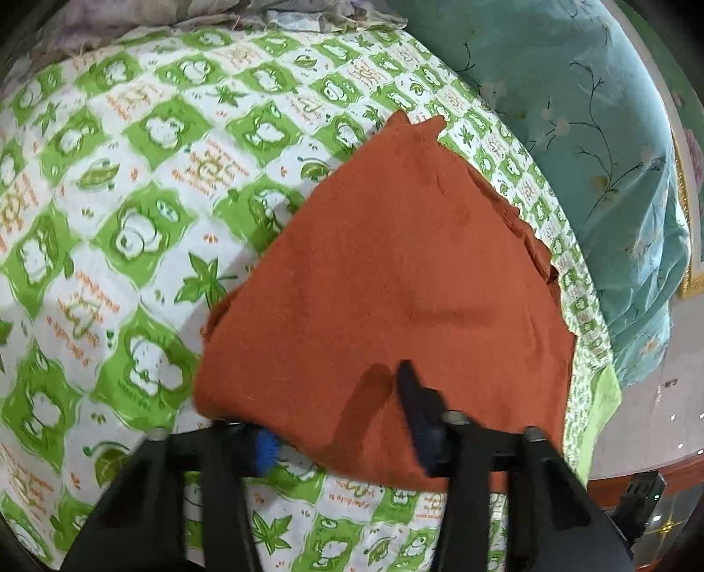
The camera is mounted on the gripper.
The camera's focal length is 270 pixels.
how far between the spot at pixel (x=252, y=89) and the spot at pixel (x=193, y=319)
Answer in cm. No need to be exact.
About 16 cm
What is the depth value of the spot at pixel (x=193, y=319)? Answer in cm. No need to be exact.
About 10 cm
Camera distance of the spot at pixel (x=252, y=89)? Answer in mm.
About 139 mm
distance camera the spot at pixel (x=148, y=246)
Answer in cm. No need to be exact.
About 9 cm
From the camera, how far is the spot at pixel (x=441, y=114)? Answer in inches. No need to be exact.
About 9 in
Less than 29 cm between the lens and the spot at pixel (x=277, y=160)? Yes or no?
Yes
